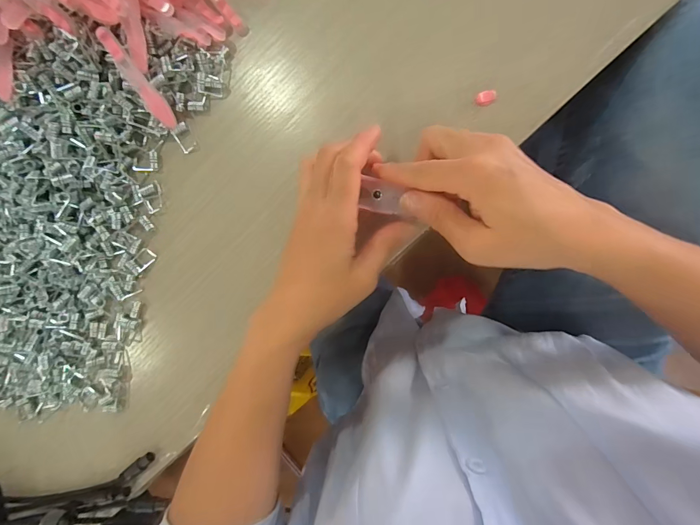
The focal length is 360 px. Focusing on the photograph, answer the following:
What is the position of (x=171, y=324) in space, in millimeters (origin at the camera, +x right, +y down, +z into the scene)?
(-153, 53, 306)

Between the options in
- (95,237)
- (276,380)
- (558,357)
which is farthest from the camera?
(95,237)

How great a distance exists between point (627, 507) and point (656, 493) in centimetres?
1.5

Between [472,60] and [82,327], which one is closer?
[472,60]

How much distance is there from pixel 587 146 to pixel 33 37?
44.3 cm

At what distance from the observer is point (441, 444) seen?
23.0 centimetres

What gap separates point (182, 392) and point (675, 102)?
0.438 metres

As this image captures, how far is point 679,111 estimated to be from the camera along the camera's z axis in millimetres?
249

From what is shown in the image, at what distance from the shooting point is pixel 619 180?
0.283 m

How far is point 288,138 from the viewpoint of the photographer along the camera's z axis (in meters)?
0.281

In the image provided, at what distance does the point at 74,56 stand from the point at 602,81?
40.9 centimetres

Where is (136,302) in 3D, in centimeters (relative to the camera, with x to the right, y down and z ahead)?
(-18.2, 3.4, 30.5)

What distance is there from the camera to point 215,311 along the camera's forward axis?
0.303 m

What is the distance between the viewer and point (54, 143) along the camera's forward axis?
0.890 feet

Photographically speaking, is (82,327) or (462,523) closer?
(462,523)

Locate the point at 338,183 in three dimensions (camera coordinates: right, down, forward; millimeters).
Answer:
(-7, -50, 226)

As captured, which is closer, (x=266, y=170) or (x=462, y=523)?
(x=462, y=523)

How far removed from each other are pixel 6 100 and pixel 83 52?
0.066m

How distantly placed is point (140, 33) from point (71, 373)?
28.6 centimetres

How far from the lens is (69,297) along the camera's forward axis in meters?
0.302

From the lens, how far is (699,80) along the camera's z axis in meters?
0.241

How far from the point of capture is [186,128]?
0.956ft

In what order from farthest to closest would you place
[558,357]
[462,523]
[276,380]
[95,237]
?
[95,237] > [558,357] > [276,380] > [462,523]
